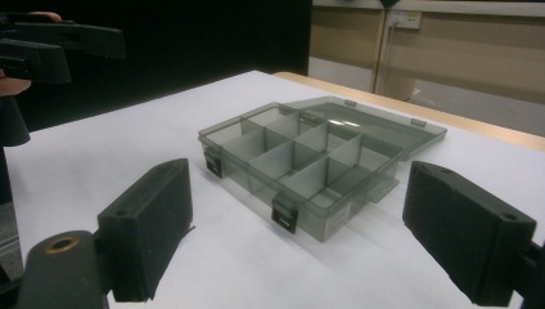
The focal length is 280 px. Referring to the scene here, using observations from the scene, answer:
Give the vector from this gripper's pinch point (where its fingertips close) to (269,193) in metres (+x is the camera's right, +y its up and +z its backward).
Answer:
(-0.011, -0.031, -0.154)

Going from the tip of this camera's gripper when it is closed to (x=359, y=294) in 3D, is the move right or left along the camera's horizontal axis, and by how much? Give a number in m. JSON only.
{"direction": "right", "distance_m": 0.054}

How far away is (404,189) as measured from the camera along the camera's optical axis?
0.296 meters

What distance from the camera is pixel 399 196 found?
11.36 inches

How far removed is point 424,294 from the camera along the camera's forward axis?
0.199 metres

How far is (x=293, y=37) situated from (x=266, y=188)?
107.9 centimetres

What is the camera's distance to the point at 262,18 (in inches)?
40.52

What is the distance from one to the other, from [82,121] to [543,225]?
617 millimetres

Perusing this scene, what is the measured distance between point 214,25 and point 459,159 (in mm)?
810

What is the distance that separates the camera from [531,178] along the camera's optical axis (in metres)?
0.310

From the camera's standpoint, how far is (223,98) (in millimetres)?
546

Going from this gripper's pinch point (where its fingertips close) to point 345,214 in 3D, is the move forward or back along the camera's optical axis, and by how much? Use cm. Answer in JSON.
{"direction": "forward", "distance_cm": 12.7}

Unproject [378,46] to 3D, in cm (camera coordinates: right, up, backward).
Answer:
(63.2, 63.6, -164.9)

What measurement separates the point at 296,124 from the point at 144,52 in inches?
23.79

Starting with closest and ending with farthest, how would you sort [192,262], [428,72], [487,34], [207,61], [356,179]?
[192,262] < [356,179] < [207,61] < [487,34] < [428,72]

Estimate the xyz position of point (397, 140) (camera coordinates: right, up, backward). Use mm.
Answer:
(170, 18, -375)

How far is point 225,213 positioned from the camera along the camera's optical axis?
0.276m

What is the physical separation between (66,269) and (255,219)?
21.9cm

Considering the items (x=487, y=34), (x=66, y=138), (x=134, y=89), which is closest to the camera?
(x=66, y=138)

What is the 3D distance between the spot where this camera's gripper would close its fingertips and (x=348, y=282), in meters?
0.140

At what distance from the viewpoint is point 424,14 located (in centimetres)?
141.5

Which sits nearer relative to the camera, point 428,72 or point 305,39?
point 305,39

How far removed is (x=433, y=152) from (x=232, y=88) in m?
0.399

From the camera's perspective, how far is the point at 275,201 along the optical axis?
24.7cm

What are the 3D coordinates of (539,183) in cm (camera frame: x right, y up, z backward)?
(29.1, -3.2, -30.2)

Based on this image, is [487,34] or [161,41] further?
[487,34]

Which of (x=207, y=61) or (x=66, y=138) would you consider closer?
(x=66, y=138)
